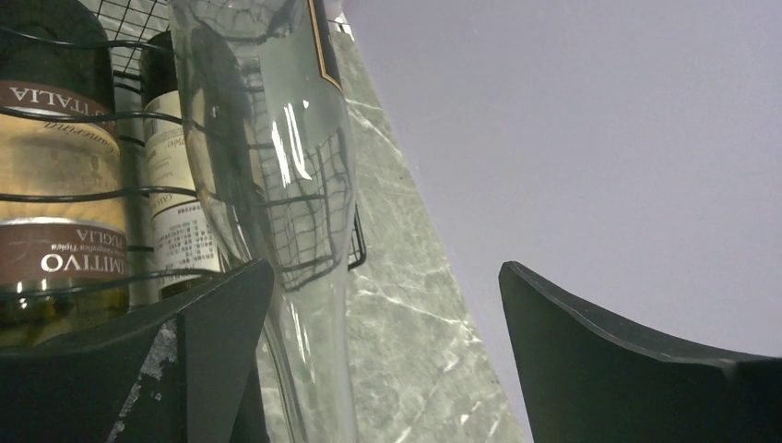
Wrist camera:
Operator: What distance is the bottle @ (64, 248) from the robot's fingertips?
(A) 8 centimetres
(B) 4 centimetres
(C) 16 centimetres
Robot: (C) 16 centimetres
